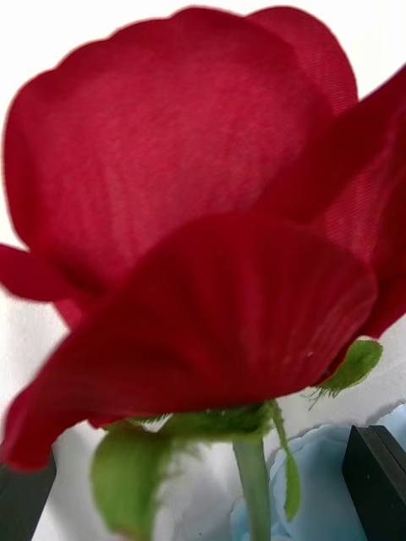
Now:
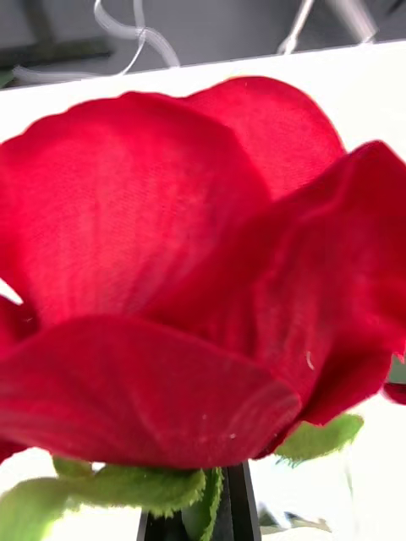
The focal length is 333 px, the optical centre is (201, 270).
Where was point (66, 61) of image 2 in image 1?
out of view
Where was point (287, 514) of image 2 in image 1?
out of view
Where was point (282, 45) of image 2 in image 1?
out of view
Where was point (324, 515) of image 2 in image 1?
out of view
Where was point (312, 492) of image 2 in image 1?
out of view
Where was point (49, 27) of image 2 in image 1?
out of view
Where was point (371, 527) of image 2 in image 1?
out of view
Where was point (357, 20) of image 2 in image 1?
out of view
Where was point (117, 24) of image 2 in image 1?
out of view
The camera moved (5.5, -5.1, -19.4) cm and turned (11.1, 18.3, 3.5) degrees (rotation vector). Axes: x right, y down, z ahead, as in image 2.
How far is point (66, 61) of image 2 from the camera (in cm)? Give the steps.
Same point in image 1: out of view, so can't triangulate
Depth ≈ 127.4 cm
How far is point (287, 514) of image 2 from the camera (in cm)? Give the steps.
Same point in image 1: out of view, so can't triangulate
Depth ≈ 31.4 cm
